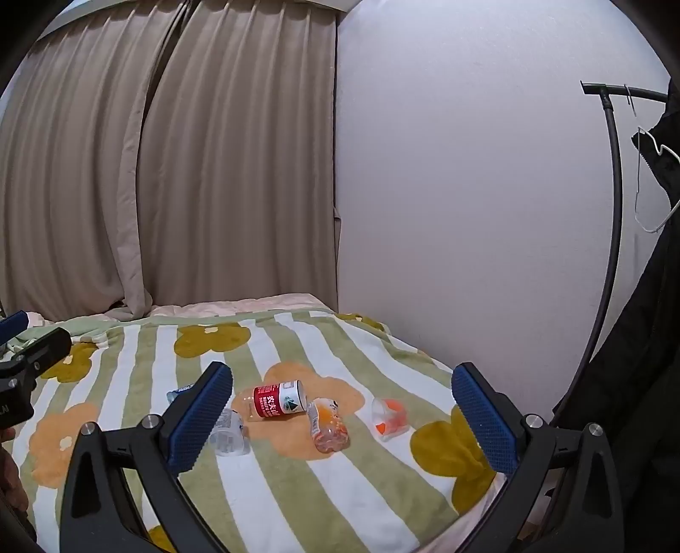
Input: Depth to the point at (285,394), please.
Output: In this image, the depth of the point at (285,394) is roughly 429 mm.
Input: Depth to the point at (338,266), please.
Output: In this image, the depth of the point at (338,266) is roughly 1165 mm.
Input: Depth to the point at (327,262), please.
Output: In this image, the depth of the point at (327,262) is roughly 1169 mm.
